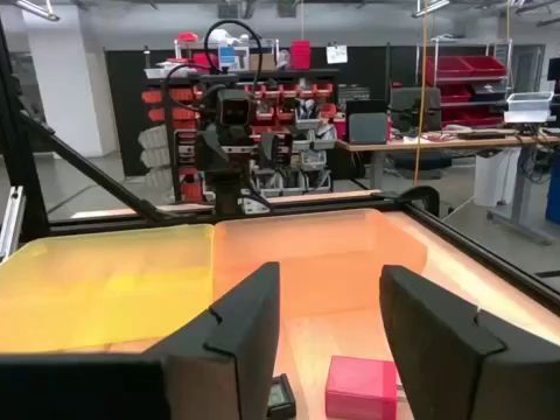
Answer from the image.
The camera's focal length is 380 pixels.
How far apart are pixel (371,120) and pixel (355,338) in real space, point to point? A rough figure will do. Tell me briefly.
Approximately 2067mm.
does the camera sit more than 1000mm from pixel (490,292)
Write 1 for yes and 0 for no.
0
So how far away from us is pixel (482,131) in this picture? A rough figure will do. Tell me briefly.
Looks like 2569mm.
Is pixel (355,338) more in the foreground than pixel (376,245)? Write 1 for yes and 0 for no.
1
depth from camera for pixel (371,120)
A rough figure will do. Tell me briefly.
Roughly 2285mm.
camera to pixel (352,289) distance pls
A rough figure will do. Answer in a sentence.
The camera is 434mm from pixel (352,289).
